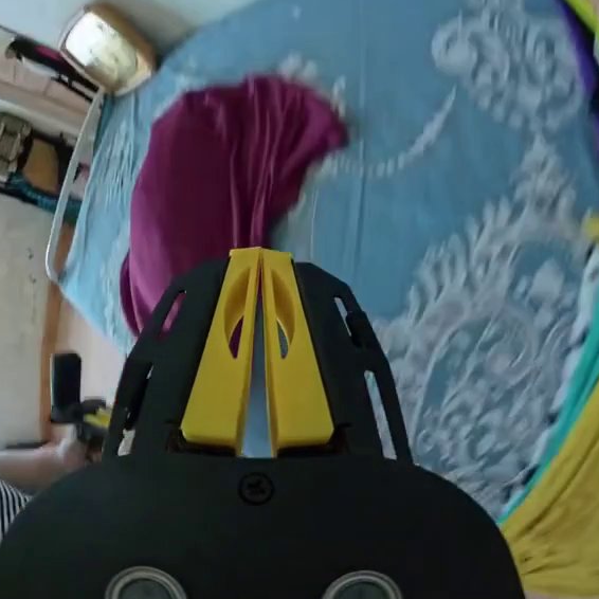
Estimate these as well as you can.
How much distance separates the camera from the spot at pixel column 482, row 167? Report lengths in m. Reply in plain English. Somewhere near 0.396 m.
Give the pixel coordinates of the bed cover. column 400, row 91
